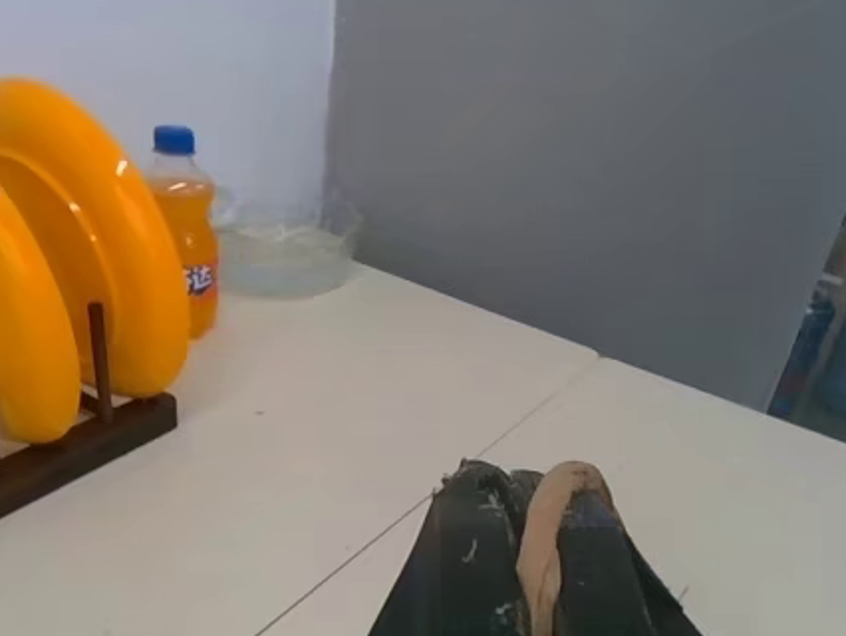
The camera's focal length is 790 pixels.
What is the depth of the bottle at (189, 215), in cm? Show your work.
Actual span: about 14.0 cm
Edge pixels: (164, 126), (216, 308)
Span in the image = sqrt((216 - 164)^2 + (308 - 126)^2) = 189 px
Distance = focal length * actual span / span in the image = 790 * 14.0 / 189 = 58.5 cm
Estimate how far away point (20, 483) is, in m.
0.418
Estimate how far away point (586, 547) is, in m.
0.074
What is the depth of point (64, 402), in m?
0.384
